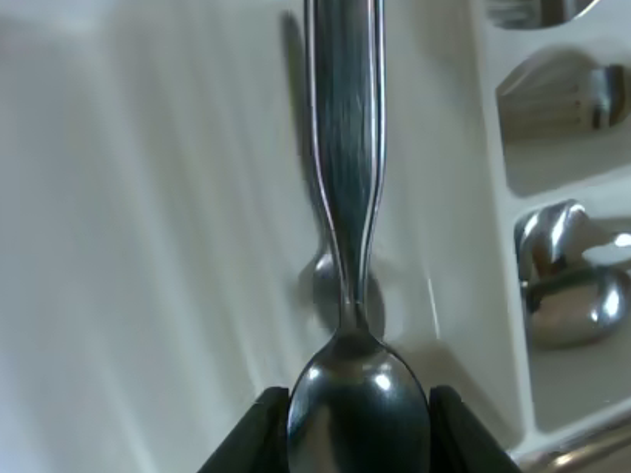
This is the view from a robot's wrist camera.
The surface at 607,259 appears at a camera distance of 24.3 centimetres.
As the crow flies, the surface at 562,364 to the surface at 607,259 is 6.0 centimetres.
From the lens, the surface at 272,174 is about 20.2 centimetres away.
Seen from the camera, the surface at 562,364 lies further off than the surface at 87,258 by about 3.6 centimetres.
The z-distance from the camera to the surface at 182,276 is 20.8 centimetres.
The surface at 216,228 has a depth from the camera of 20.8 centimetres.
